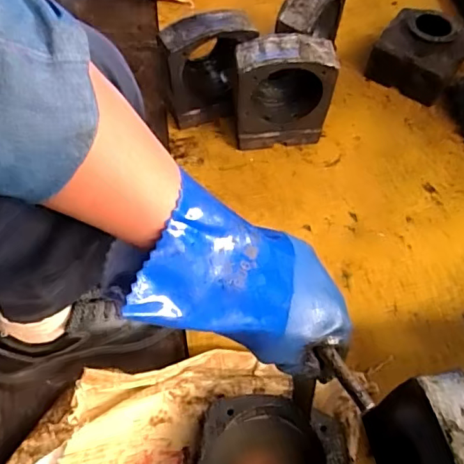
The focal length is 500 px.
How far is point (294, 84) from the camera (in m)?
0.799
